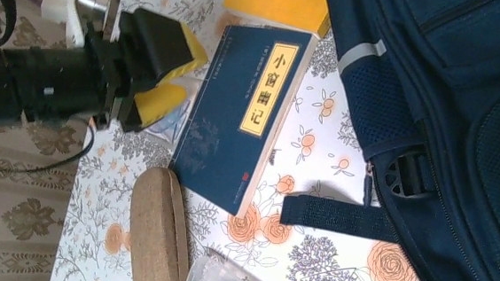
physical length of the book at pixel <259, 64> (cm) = 18.4
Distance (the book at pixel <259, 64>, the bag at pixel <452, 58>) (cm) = 20.1
